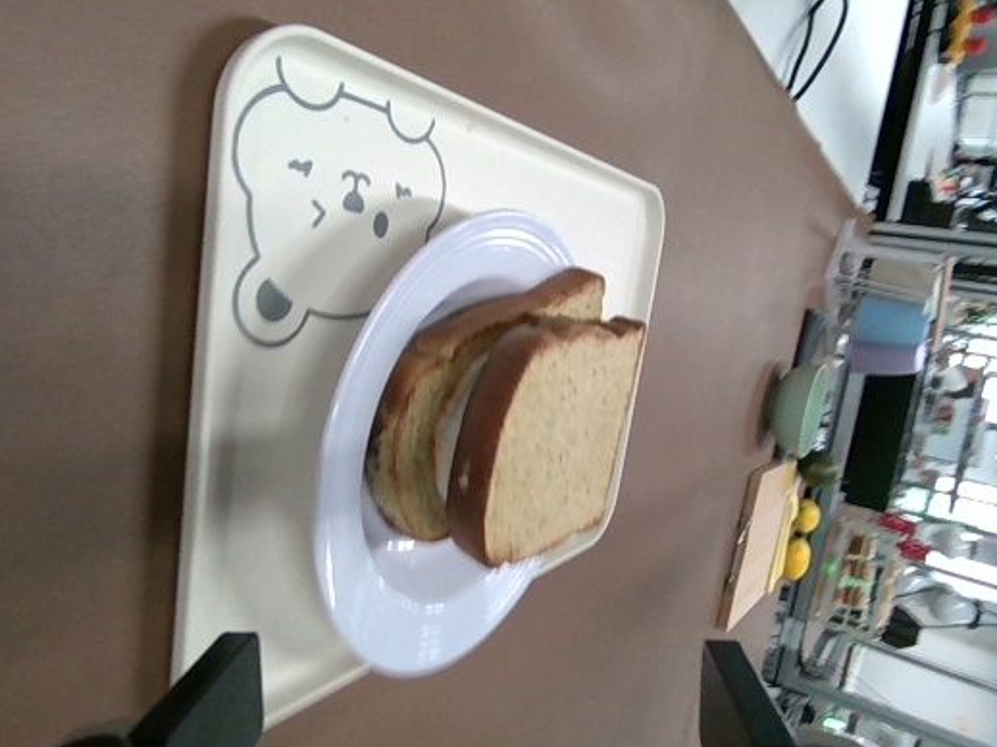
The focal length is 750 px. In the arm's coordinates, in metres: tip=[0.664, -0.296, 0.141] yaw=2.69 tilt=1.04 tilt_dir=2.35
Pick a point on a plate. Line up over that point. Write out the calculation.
Plate: at (414, 605)
Where the gripper would land: (105, 503)
Error right in the image ≈ 0.114 m
Error up in the image ≈ -0.106 m
Image right, in the arm's axes = (cos(yaw), sin(yaw)) = (cos(2.69), sin(2.69)) = (-0.900, 0.436)
Image up, in the arm's axes = (-sin(yaw), cos(yaw)) = (-0.436, -0.900)
Move = error right × image right + error up × image up = 0.114 × (-0.900, 0.436) + (-0.106) × (-0.436, -0.900) = (-0.056, 0.145) m
Target = tip + move = (0.664, -0.296) + (-0.056, 0.145) = (0.608, -0.151) m
Length of the move = √((-0.056)² + 0.145²) = 0.155 m
Lined up before the move (within 0.02 m)? 0.155 ≥ 0.02, so no
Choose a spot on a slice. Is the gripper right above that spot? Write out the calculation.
Slice: at (547, 412)
Where the gripper would land: (105, 503)
Error right in the image ≈ 0.149 m
Error up in the image ≈ -0.008 m (as if seen from straight overhead; perspective puts the point's pixel above the landing spot)
Image right, in the arm's axes = (cos(yaw), sin(yaw)) = (cos(2.69), sin(2.69)) = (-0.900, 0.436)
Image up, in the arm's axes = (-sin(yaw), cos(yaw)) = (-0.436, -0.900)
Move = error right × image right + error up × image up = 0.149 × (-0.900, 0.436) + (-0.008) × (-0.436, -0.900) = (-0.131, 0.072) m
Target = tip + move = (0.664, -0.296) + (-0.131, 0.072) = (0.533, -0.224) m
Length of the move = √((-0.131)² + 0.072²) = 0.149 m
Lined up (within 0.02 m)? 0.149 ≥ 0.02, so no
